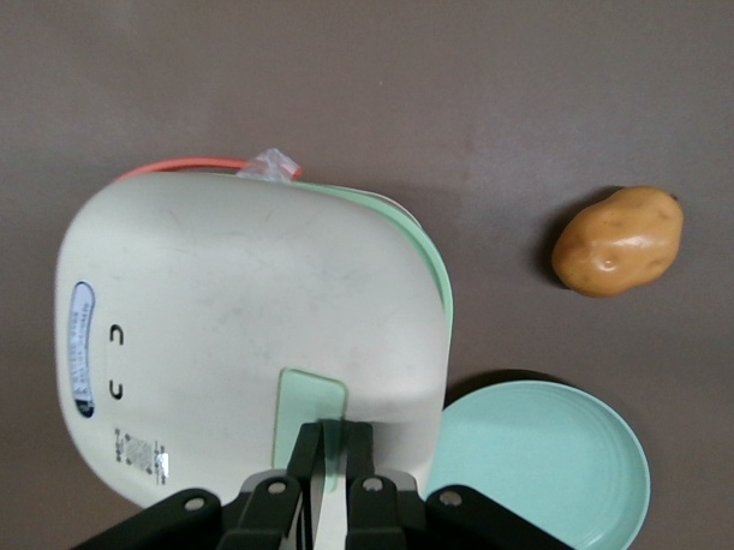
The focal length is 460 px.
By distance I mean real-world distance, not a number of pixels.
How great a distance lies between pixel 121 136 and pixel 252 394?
0.314 m

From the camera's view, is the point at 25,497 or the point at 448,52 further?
the point at 25,497

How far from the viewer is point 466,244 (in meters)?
0.370

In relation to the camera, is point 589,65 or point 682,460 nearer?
point 589,65

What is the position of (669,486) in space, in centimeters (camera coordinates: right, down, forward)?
(26.0, 18.2, 39.1)

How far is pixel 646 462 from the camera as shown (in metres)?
0.366

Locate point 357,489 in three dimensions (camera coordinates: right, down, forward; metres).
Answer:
(-0.002, 0.050, 0.106)

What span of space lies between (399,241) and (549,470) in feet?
1.078

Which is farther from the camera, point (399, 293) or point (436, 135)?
point (436, 135)

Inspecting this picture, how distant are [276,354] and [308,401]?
1.9 centimetres

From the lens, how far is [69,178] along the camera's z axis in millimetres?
392

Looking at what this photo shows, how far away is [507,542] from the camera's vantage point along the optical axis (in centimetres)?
8.6

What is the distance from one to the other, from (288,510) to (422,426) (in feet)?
0.207

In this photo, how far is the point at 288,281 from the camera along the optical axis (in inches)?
6.03

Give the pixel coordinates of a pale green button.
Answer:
(310, 407)

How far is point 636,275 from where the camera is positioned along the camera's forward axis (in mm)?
312

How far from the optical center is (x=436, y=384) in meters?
0.153

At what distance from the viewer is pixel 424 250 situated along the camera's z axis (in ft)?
0.560
